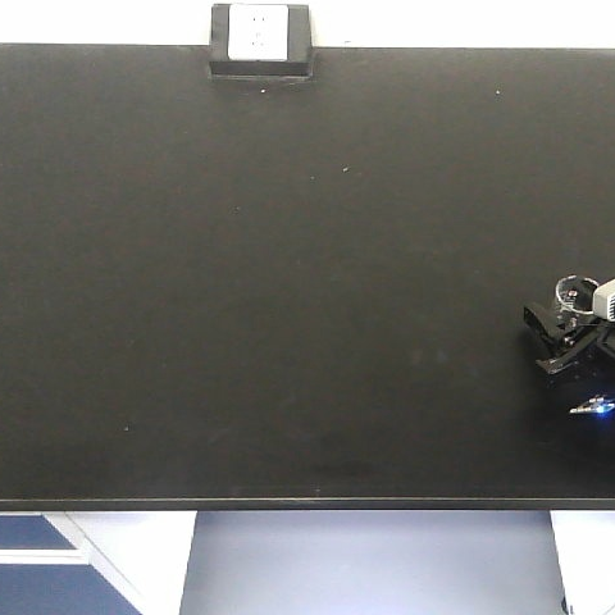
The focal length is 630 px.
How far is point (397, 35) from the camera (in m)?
1.00
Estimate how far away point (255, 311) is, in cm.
66.1
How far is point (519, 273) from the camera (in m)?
0.70
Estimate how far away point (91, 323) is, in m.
0.65
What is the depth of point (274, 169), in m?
0.81
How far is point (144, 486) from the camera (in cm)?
54.0
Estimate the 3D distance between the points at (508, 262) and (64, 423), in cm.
48.2
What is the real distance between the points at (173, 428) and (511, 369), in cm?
32.3
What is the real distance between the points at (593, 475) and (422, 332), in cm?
21.0
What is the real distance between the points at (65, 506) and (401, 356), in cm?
32.6
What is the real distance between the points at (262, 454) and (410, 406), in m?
0.14
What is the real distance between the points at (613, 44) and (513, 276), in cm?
55.9
